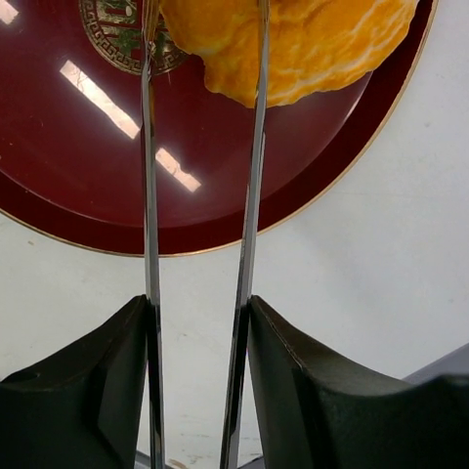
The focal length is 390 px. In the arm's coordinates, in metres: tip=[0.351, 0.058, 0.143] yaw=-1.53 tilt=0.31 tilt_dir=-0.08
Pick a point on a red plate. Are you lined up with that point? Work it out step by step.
Red plate: pixel (19, 90)
Where the gripper would land: (191, 164)
Offset right in the picture ≈ -0.103 m
Offset up in the picture ≈ 0.048 m
Picture right, in the arm's axes = (cos(yaw), sin(yaw)) = (cos(-1.53), sin(-1.53)) = (0.041, -0.999)
Picture up, in the arm's axes = (-sin(yaw), cos(yaw)) = (0.999, 0.041)
Move = offset right × picture right + offset up × picture up = -0.103 × (0.041, -0.999) + 0.048 × (0.999, 0.041) = (0.044, 0.105) m
New position = tip + move = (0.351, 0.058) + (0.044, 0.105) = (0.395, 0.163) m
Length of the move = √(0.044² + 0.105²) = 0.114 m
Lined up (within 0.02 m)? 0.114 ≥ 0.02, so no
